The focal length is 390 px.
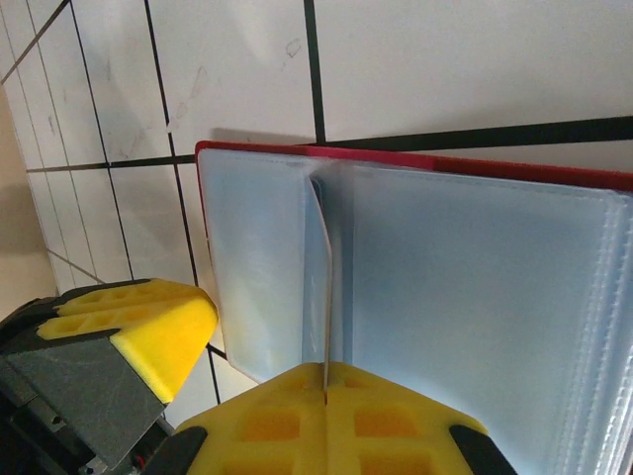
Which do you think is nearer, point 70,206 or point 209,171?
point 209,171

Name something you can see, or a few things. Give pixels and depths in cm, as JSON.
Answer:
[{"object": "bluish pockets", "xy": [475, 298], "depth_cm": 8.7}]

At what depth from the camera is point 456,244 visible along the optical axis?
0.09 m

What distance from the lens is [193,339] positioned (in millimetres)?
158

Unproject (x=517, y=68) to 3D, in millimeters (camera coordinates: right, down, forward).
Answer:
(39, -34, 75)

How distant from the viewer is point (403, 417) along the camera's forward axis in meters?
0.07

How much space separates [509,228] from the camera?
0.08 metres

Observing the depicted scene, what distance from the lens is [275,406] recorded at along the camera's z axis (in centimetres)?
7.1

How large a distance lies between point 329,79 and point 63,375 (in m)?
0.13

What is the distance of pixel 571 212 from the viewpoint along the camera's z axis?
7.1 centimetres

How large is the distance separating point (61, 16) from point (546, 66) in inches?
11.61

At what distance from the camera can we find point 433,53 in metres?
0.09

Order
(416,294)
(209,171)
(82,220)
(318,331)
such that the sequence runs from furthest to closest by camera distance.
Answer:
(82,220)
(209,171)
(318,331)
(416,294)

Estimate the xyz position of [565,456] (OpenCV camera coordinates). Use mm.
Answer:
(53, 46, 83)

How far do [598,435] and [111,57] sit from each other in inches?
10.10

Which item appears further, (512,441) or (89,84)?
(89,84)

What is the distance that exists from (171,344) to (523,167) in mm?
133

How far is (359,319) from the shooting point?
0.375ft
